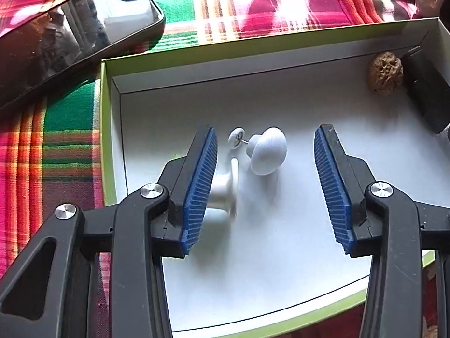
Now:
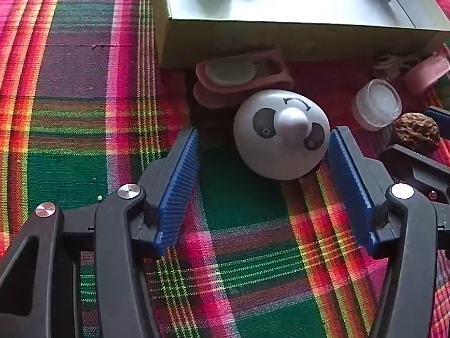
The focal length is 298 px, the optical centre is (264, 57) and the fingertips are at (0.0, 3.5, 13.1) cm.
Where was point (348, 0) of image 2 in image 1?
[396, 163]
